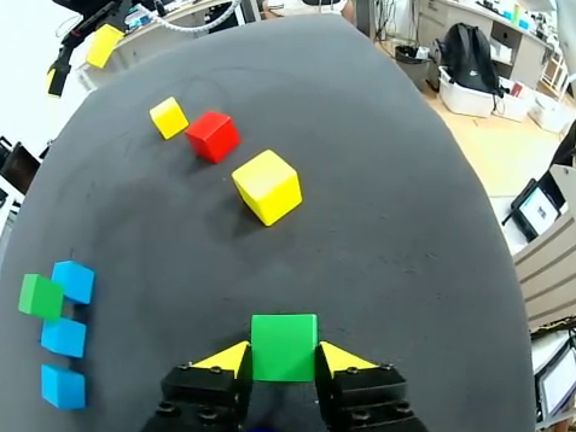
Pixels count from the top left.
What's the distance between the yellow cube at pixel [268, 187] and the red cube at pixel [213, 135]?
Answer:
about 8.0 centimeters
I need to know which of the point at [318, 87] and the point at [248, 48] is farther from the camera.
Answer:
the point at [248, 48]
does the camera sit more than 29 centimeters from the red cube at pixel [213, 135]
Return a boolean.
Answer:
false
